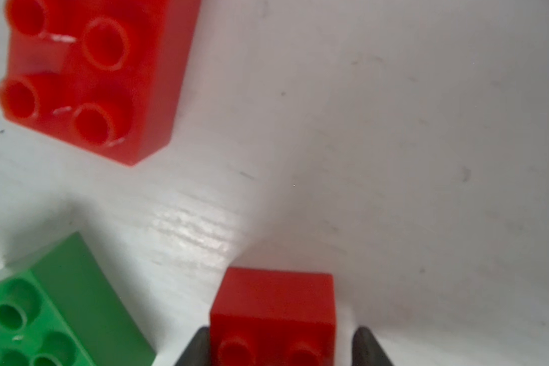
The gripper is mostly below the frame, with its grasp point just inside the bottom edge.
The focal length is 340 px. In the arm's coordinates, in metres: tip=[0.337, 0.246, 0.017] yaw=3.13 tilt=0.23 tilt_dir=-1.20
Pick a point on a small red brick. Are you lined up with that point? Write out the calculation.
Small red brick: pixel (273, 298)
Going straight down, the gripper lands at: (279, 346)
Gap right in the image ≈ -0.001 m
Gap up in the image ≈ 0.017 m
Image right, in the arm's axes = (cos(yaw), sin(yaw)) = (cos(3.13), sin(3.13)) = (-1.000, 0.012)
Image up, in the arm's axes = (-sin(yaw), cos(yaw)) = (-0.012, -1.000)
Move = gap right × image right + gap up × image up = -0.001 × (-1.000, 0.012) + 0.017 × (-0.012, -1.000) = (0.001, -0.017) m
Target = tip + move = (0.337, 0.246) + (0.001, -0.017) = (0.338, 0.229) m
Length of the move = √(0.001² + (-0.017)²) = 0.017 m
Lined up (within 0.02 m)? 0.017 < 0.02, so yes
